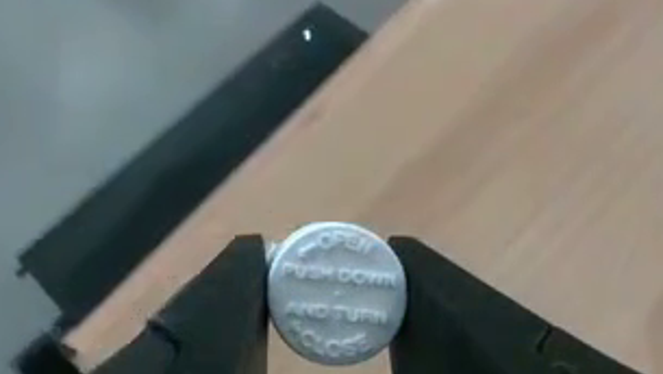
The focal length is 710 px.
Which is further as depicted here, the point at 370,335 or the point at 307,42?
the point at 307,42

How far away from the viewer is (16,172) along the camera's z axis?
4.102 ft

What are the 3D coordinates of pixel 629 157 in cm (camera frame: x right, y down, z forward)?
(9.7, -1.0, 23.8)

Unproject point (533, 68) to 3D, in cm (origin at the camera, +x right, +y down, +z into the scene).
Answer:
(7.0, -4.1, 24.9)

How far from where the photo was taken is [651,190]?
0.770ft

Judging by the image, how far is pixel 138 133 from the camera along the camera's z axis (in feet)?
4.251

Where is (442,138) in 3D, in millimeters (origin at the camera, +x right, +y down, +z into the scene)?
(36, -16, 237)

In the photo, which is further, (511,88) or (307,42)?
(307,42)

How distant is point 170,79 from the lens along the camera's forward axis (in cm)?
133.9

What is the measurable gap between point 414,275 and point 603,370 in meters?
0.028

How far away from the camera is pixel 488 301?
8.5 centimetres

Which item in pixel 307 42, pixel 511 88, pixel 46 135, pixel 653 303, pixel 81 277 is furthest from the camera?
pixel 46 135

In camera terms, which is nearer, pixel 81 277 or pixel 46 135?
pixel 81 277

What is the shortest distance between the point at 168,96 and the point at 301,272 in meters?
1.284

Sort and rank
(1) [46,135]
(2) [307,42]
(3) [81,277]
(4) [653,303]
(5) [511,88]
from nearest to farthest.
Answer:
(4) [653,303], (5) [511,88], (3) [81,277], (2) [307,42], (1) [46,135]

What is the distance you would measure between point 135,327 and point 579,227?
14.1 centimetres

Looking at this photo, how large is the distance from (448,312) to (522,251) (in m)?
0.152

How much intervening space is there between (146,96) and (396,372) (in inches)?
50.84

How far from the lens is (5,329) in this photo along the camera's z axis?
1.152m

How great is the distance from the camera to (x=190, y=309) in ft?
0.256

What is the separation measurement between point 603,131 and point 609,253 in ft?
0.138

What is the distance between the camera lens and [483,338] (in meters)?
0.075

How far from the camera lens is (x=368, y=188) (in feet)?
0.751
